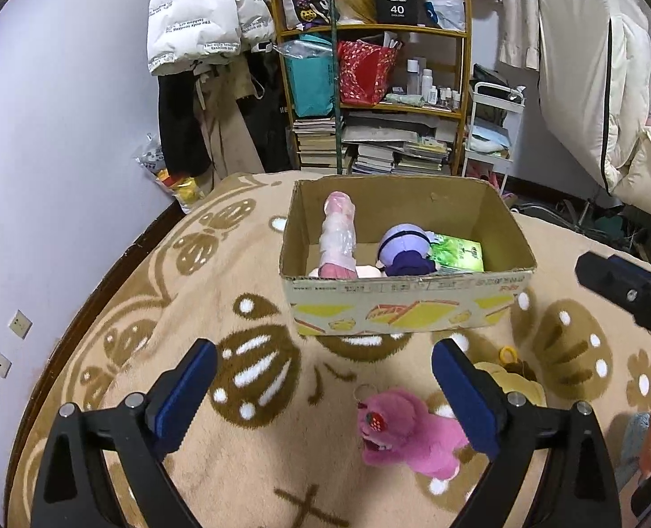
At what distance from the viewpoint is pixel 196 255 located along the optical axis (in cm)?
42.6

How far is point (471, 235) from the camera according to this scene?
13.89 inches

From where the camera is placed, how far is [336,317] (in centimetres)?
26.5

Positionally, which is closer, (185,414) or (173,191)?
(185,414)

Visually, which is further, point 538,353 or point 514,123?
point 514,123

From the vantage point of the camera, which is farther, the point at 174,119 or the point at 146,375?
the point at 174,119

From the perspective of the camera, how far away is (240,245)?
40.0 centimetres

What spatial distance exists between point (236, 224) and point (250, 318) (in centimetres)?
20.8

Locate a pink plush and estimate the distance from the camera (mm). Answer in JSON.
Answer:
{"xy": [401, 433], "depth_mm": 189}

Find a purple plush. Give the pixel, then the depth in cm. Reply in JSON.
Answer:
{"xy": [405, 250], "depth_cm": 30.7}

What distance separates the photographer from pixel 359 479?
0.20m

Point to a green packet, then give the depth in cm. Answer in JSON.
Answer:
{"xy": [456, 253], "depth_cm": 31.6}

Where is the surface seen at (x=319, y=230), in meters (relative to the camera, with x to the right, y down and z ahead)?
(-0.007, -0.045, 0.367)

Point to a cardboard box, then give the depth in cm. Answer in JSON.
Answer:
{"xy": [410, 308], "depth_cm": 25.1}

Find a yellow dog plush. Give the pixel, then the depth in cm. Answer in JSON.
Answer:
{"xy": [508, 375], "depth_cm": 21.3}

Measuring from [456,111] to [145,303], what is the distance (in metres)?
1.10

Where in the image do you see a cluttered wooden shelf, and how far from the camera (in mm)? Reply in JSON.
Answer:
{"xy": [374, 85], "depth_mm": 839}

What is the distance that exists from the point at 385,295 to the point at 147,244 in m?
1.25

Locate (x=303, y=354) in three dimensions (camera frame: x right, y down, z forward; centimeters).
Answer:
(-2.4, 9.9, 28.9)

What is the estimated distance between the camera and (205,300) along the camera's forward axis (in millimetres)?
338

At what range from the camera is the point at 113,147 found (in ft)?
2.60

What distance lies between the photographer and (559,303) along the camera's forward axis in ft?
0.94

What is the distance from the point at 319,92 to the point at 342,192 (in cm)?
78.5
